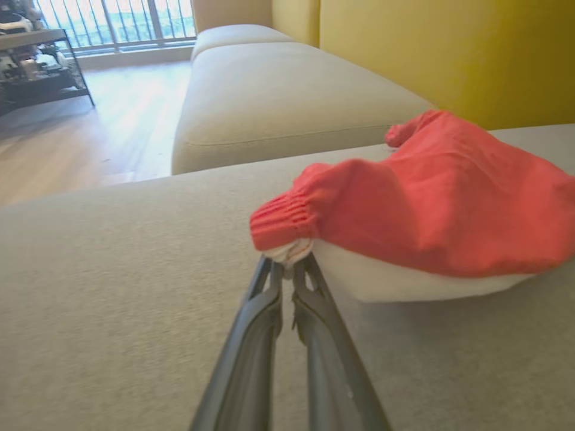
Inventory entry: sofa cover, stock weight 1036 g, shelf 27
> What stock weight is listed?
The listed stock weight is 1036 g.
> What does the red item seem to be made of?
Soft fabric
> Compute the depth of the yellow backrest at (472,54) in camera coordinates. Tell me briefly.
Around 51.3 centimeters.
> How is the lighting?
The scene is bright, with daylight coming in from the background.
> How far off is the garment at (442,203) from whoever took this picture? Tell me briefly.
About 13.2 centimeters from the camera.
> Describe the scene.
A gripper reaches over a light grey sofa seat and is at the cuffed end of a red and white garment. Yellow sofa backs stand behind the seats. In the background are a pale floor, a low table with items on it, and a railing by a bright window.
